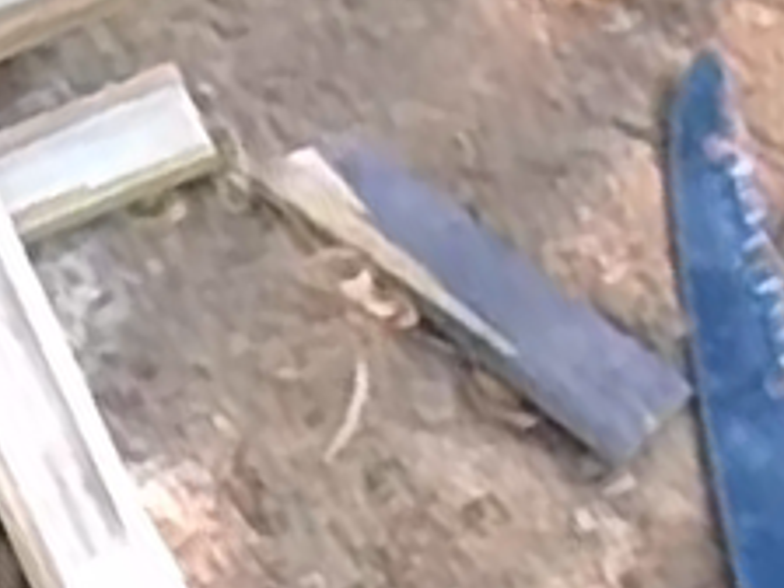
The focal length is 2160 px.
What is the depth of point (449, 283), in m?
0.661
